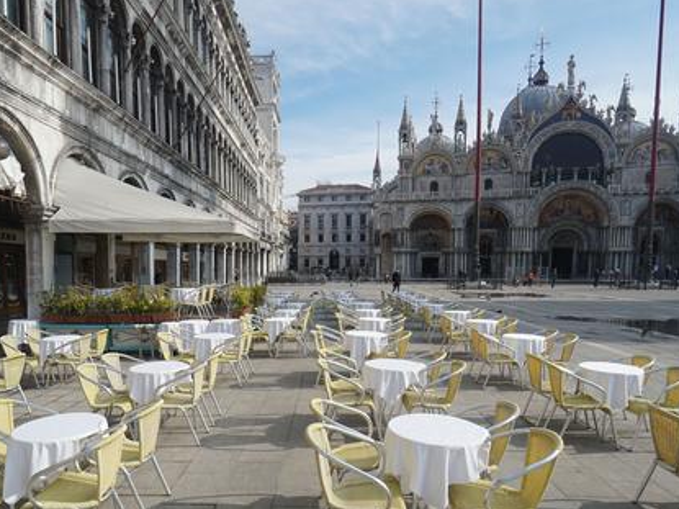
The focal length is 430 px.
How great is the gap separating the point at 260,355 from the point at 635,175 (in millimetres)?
56708

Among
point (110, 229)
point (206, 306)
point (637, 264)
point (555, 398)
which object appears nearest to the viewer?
point (555, 398)

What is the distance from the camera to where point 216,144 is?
24.8 metres

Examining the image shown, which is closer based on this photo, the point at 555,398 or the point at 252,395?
the point at 555,398

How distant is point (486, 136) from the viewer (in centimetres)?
5633

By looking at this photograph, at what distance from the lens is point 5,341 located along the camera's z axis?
611 cm

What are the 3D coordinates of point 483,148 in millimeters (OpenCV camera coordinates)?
(16947, -12701, 54115)

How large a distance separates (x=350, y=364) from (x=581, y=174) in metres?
55.1

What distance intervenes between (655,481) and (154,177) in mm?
15813

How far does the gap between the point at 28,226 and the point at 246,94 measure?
2759 centimetres

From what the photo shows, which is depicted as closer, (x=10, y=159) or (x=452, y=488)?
(x=452, y=488)

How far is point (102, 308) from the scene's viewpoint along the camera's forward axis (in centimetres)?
843

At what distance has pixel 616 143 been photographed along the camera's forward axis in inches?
2078

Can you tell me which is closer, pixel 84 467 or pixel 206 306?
pixel 84 467

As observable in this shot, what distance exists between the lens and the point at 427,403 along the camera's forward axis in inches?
200

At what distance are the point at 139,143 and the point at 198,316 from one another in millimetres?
7579

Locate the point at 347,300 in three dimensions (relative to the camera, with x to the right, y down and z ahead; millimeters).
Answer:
(200, 1558, 14620)

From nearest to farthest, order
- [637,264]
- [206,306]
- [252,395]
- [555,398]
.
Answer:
[555,398]
[252,395]
[206,306]
[637,264]

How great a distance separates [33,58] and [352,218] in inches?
2823

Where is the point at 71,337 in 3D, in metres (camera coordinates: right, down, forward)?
(-4.38, 1.36, 6.64)

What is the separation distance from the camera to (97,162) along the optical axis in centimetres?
1194

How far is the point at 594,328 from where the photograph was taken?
14168 mm

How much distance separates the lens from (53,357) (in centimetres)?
653
